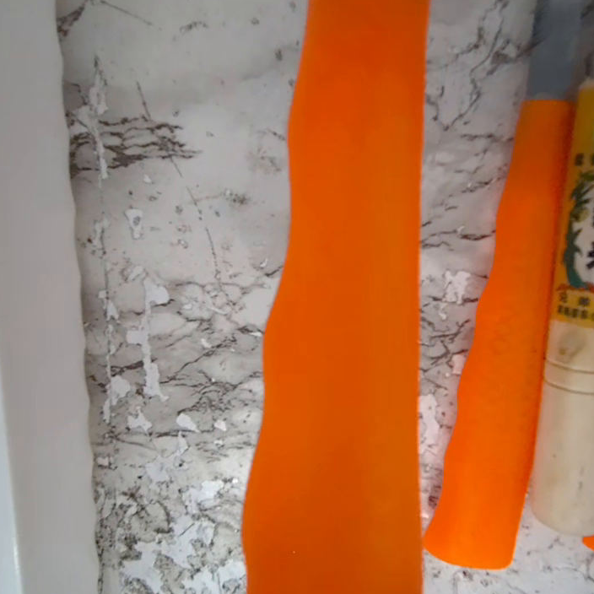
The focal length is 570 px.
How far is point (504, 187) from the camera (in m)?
0.18
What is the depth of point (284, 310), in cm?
9.0
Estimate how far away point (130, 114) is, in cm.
19.3
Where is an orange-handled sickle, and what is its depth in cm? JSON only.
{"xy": [472, 530], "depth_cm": 19.2}
